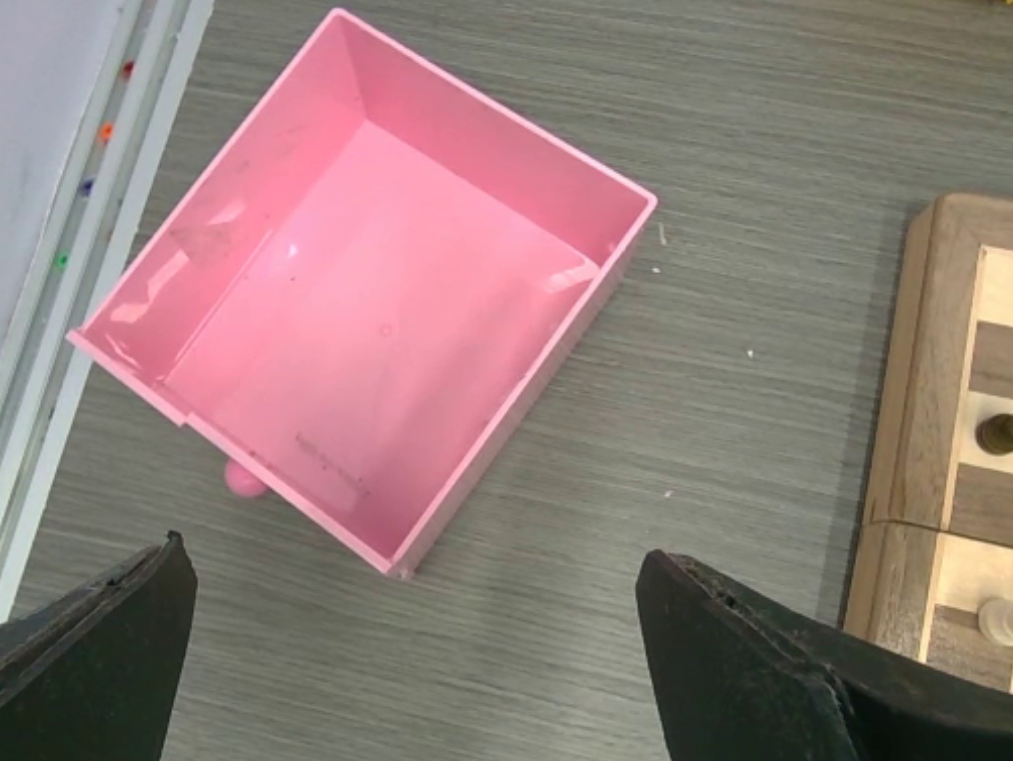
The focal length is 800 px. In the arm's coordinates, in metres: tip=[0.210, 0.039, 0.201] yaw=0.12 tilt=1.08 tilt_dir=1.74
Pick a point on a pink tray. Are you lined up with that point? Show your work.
Pink tray: pixel (376, 277)
Spot straight below the gripper: (462, 605)
Offset right in the picture ≈ -0.038 m
Offset up in the picture ≈ 0.147 m
Picture right, in the arm's axes = (cos(yaw), sin(yaw)) = (cos(0.12), sin(0.12)) = (0.993, 0.120)
Picture up, in the arm's axes = (-sin(yaw), cos(yaw)) = (-0.120, 0.993)
Move = offset right · picture right + offset up · picture up = -0.038 · (0.993, 0.120) + 0.147 · (-0.120, 0.993) = (-0.055, 0.141) m
Target = tip + move = (0.210, 0.039) + (-0.055, 0.141) = (0.155, 0.180) m
Distance to move = √((-0.055)² + 0.141²) = 0.151 m
Lined up (within 0.02 m)? 0.151 ≥ 0.02, so no
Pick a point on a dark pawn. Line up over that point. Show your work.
Dark pawn: pixel (1003, 432)
Spot straight below the gripper: (462, 605)
Offset right in the picture ≈ 0.206 m
Offset up in the picture ≈ 0.061 m
Picture right, in the arm's axes = (cos(yaw), sin(yaw)) = (cos(0.12), sin(0.12)) = (0.993, 0.120)
Picture up, in the arm's axes = (-sin(yaw), cos(yaw)) = (-0.120, 0.993)
Move = offset right · picture right + offset up · picture up = 0.206 · (0.993, 0.120) + 0.061 · (-0.120, 0.993) = (0.197, 0.085) m
Target = tip + move = (0.210, 0.039) + (0.197, 0.085) = (0.407, 0.124) m
Distance to move = √(0.197² + 0.085²) = 0.215 m
Lined up before the move (within 0.02 m)? 0.215 ≥ 0.02, so no
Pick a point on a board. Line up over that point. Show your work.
Board: pixel (963, 529)
Spot straight below the gripper: (462, 605)
Offset right in the picture ≈ 0.193 m
Offset up in the picture ≈ 0.026 m
Picture right, in the arm's axes = (cos(yaw), sin(yaw)) = (cos(0.12), sin(0.12)) = (0.993, 0.120)
Picture up, in the arm's axes = (-sin(yaw), cos(yaw)) = (-0.120, 0.993)
Move = offset right · picture right + offset up · picture up = 0.193 · (0.993, 0.120) + 0.026 · (-0.120, 0.993) = (0.189, 0.049) m
Target = tip + move = (0.210, 0.039) + (0.189, 0.049) = (0.399, 0.088) m
Distance to move = √(0.189² + 0.049²) = 0.195 m
Lined up before the move (within 0.02 m)? 0.195 ≥ 0.02, so no
